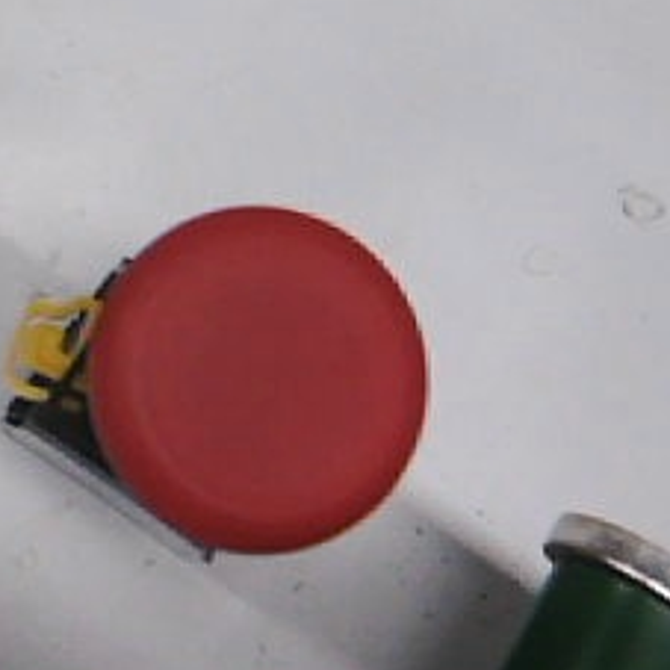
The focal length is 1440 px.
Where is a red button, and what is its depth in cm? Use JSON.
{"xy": [258, 352], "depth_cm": 15.9}
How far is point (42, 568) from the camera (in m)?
0.222
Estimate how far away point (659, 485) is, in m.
0.260
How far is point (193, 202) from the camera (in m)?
0.234
